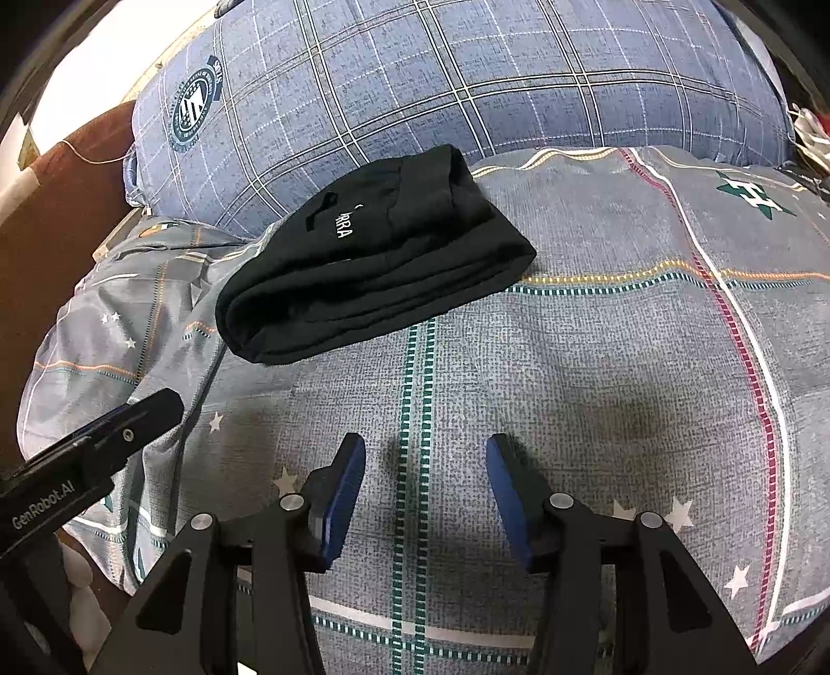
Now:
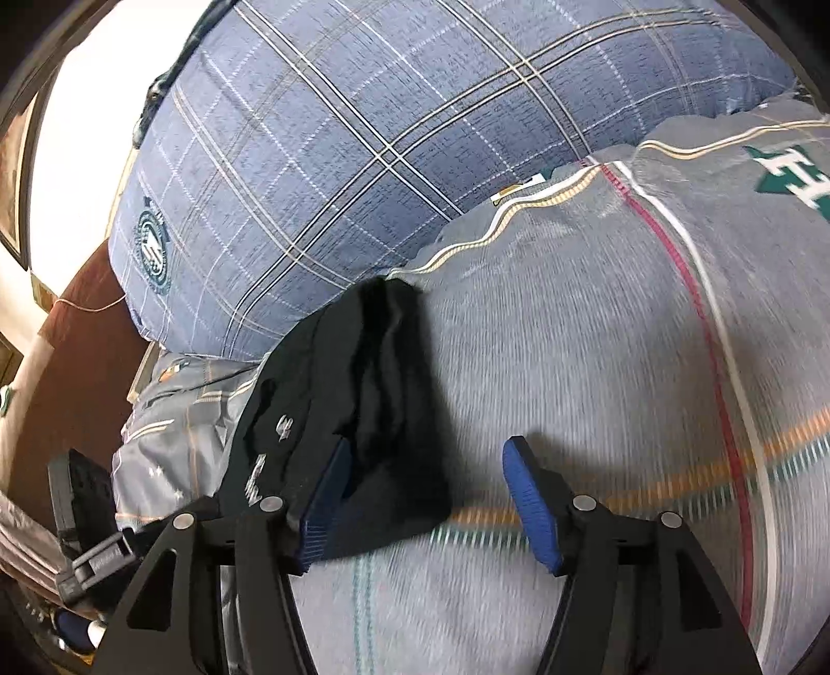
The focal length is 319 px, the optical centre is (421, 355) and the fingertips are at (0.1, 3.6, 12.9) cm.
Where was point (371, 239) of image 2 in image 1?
[418, 149]
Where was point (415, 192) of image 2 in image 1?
[469, 127]
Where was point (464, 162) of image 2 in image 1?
[514, 120]
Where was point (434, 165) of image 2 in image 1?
[491, 113]
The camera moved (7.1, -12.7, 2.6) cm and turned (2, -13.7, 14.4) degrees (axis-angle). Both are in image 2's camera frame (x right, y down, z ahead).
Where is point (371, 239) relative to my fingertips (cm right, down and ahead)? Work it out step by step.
In image 1: (418, 149)
Lens distortion: too large to triangulate
Estimated depth ≈ 33.0 cm
Right of the camera ≈ -5.5 cm
Down from the camera ≈ -12.7 cm
Offset = (right, down, depth) - fingertips = (-5.5, -12.7, 33.0) - (0.1, 3.6, 12.9) = (-5.6, -16.3, 20.1) cm
Would closing now pinch that exact spot? no
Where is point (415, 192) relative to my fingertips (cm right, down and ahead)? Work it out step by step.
In image 1: (469, 127)
Lens distortion: large, but it has little effect on this depth
Corrected for the turn = (469, 127) rotated by (-2, 13.7, -14.4) degrees = (488, 119)
Parallax in x = 488 - 415 = 73 px
Pixels from centre = 488 - 421 = 67 px
Depth = (focal length * move right - pixels from centre * move ahead) / parallax = (319 * 7.1 - 67 * 2.6) / 73 = (2264.9 - 174.2) / 73 = 2090.7 / 73 = 28.6 cm
Right of the camera ≈ -0.7 cm
Down from the camera ≈ -16.0 cm
Offset = (right, down, depth) - fingertips = (-0.7, -16.0, 28.6) - (0.1, 3.6, 12.9) = (-0.8, -19.6, 15.7) cm
Would closing now pinch that exact spot? no
